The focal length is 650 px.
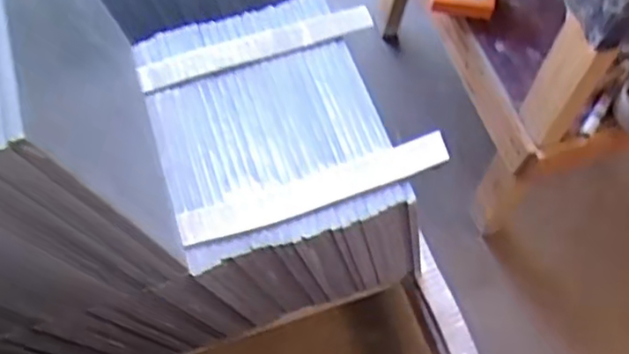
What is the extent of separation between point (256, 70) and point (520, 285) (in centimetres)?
61.2

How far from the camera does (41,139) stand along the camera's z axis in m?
0.402

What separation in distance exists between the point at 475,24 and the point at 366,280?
0.434m

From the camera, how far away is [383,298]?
1.081 m

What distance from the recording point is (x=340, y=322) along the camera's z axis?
1.081 metres

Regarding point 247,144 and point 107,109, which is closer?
point 107,109

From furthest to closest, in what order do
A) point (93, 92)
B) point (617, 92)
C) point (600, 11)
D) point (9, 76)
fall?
point (617, 92) > point (600, 11) > point (93, 92) > point (9, 76)

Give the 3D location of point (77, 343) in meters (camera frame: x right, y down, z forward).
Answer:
(-0.267, 0.188, 0.728)

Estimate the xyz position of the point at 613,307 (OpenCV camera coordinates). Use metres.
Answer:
(0.485, 0.212, 1.075)

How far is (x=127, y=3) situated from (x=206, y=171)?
0.372 meters

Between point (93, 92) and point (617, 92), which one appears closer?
point (93, 92)

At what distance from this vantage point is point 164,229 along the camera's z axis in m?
0.601

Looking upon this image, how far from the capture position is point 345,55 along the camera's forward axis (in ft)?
2.649

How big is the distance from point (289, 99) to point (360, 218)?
0.559 ft

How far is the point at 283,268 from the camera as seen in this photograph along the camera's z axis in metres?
0.760

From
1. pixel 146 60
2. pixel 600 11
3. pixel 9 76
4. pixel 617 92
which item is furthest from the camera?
pixel 617 92

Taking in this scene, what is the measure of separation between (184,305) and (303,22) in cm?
37.5

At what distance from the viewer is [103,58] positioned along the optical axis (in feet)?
2.133

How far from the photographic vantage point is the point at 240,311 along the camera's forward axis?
0.844 meters

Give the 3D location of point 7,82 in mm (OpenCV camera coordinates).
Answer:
(-191, -59, 399)

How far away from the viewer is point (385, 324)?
108.5cm

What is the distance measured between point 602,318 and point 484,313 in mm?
183

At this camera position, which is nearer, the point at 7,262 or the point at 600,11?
the point at 7,262
